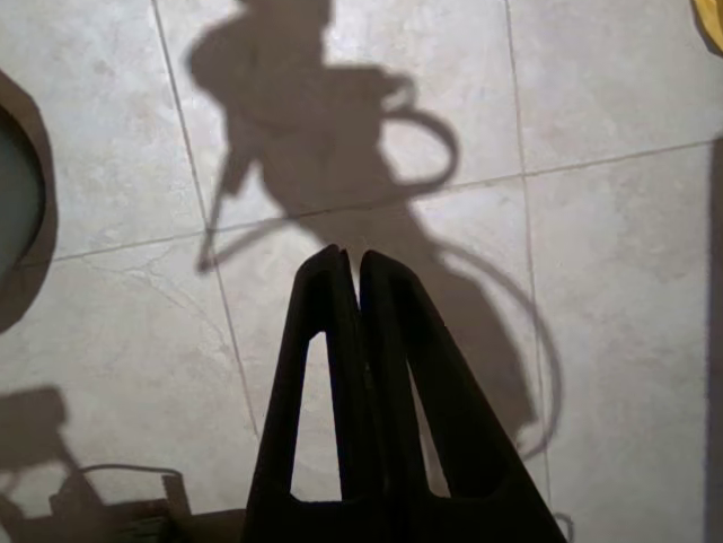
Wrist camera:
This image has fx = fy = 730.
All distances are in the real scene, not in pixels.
- Quick check: how far is the point at 596,24 from the point at 61,202? Reply in plain English.
- Going straight from the point at 596,24 to the point at 61,202 covers 20.0 inches.
- Find the distance between the point at 61,202 and the camera. Reply in plain English.
- Relative to the camera, the point at 61,202 sits at a depth of 26.3 inches.
- So how far away from us is the point at 596,24 in this picture? Reply in plain English.
- As far as I can tell, the point at 596,24 is 25.9 inches from the camera.
- What distance is there between the point at 397,134 and the point at 52,341? Reply in plain English.
- The real-world distance between the point at 397,134 and the point at 52,341 is approximately 15.6 inches.
- the depth at the point at 602,99? Reply in plain English.
- From where the picture was taken, the point at 602,99 is about 26.7 inches away.
- depth from camera for the point at 550,356
Reply in plain English.
- The camera sees the point at 550,356 at a depth of 29.8 inches.
- Could you estimate how far the point at 52,341 is from the camera? Reply in plain English.
- The z-distance from the camera to the point at 52,341 is 28.0 inches.
- Estimate the distance between the camera and the point at 549,274. Reply in plain English.
- The distance from the camera to the point at 549,274 is 28.7 inches.
